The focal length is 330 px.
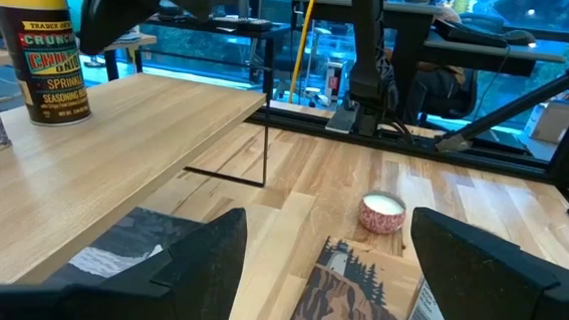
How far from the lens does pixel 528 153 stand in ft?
2.146

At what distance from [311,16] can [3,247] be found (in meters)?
0.989

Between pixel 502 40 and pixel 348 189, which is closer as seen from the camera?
pixel 348 189

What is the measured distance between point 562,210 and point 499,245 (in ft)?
1.986

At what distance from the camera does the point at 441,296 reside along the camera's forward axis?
0.278 ft

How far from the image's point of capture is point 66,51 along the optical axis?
27.2 centimetres

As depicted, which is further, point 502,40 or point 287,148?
point 502,40

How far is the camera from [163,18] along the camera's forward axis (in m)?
1.872

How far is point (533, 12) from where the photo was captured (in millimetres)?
2767

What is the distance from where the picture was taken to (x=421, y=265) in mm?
95

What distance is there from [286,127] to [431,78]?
1390 mm

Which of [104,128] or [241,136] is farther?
[241,136]

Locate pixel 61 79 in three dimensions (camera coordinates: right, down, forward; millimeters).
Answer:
(-188, -68, 277)

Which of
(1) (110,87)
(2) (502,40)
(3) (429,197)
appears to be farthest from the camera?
(2) (502,40)

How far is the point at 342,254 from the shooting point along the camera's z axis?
0.374 m

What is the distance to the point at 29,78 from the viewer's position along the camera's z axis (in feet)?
0.882

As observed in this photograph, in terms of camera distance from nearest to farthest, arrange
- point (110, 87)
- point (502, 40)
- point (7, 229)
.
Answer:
point (7, 229), point (110, 87), point (502, 40)

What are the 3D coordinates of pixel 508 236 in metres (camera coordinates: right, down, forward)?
(0.314, 0.107, 0.442)

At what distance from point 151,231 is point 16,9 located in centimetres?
23.9

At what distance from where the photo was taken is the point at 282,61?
2714 mm

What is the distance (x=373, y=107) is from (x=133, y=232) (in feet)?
1.590

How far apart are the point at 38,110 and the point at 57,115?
0.014 metres

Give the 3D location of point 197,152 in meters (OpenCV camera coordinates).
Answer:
(-0.075, -0.006, 0.284)
